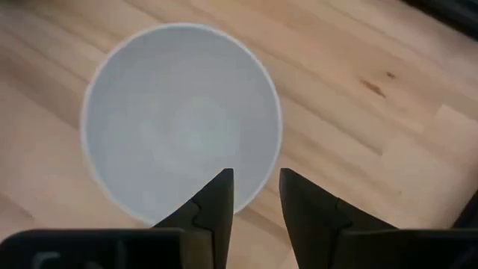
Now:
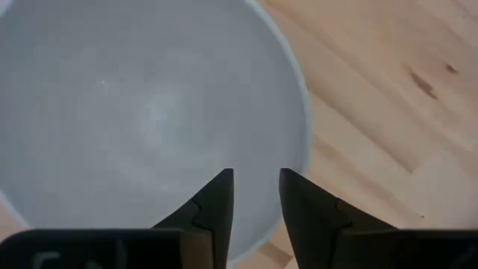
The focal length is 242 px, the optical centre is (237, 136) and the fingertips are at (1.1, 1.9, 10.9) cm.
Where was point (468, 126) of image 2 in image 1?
[415, 114]
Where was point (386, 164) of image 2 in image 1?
[358, 149]
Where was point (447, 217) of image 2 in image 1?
[422, 191]
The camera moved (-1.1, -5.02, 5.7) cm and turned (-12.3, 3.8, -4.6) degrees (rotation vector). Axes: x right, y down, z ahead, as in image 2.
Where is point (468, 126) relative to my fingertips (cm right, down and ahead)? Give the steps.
In image 1: (415, 114)
Lens distortion: small
Without the rotation = (415, 114) rotated by (12.3, -3.8, 4.6) degrees = (400, 76)
Parallax in x = 400 - 468 = -68 px
Pixels from centre = 400 - 237 = 163 px
Depth = (focal length * move right - pixels from centre * move ahead) / parallax = (242 * (-1.1) - 163 * 5.7) / (-68) = (-266.2 - 929.1) / (-68) = -1195.3 / (-68) = 17.6 cm
Right of the camera ≈ 17.1 cm
Down from the camera ≈ -0.7 cm
Offset = (right, down, depth) - fingertips = (17.1, -0.7, 17.6) - (1.1, 1.9, 10.9) = (16.0, -2.6, 6.7) cm
Would closing now pinch that exact spot? no
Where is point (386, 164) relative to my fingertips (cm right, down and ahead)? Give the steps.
In image 1: (358, 149)
Lens distortion: small
Without the rotation = (358, 149) rotated by (12.3, -3.8, 4.6) degrees = (340, 106)
Parallax in y = 106 - 164 = -58 px
Pixels from centre = 106 - 136 = -30 px
Depth = (focal length * move down - pixels from centre * move ahead) / parallax = (242 * (-5.02) - (-30) * 5.7) / (-58) = (-1214.84 - (-171)) / (-58) = -1043.84 / (-58) = 18.0 cm
Right of the camera ≈ 11.3 cm
Down from the camera ≈ 2.2 cm
Offset = (right, down, depth) - fingertips = (11.3, 2.2, 18.0) - (1.1, 1.9, 10.9) = (10.2, 0.3, 7.1) cm
Would closing now pinch that exact spot? no
